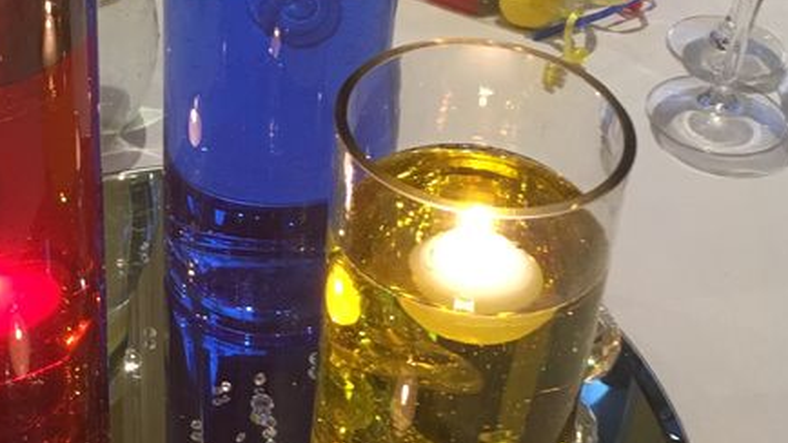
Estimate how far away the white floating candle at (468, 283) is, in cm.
49.5
